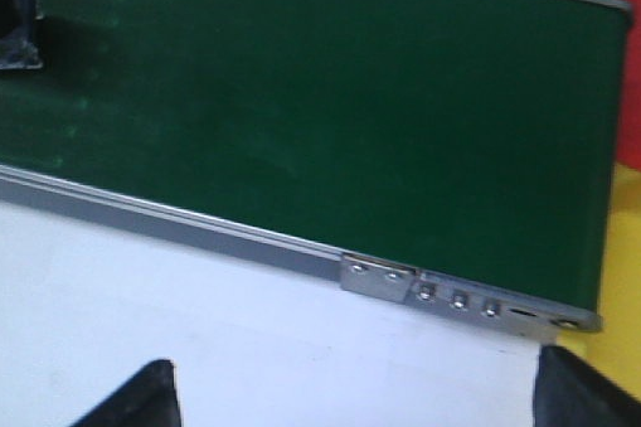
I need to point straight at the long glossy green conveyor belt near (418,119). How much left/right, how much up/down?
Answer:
Right by 27 millimetres / up by 19 millimetres
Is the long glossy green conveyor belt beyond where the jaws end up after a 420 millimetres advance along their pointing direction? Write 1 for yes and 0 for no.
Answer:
0
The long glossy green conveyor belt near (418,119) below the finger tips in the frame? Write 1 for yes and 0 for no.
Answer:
0
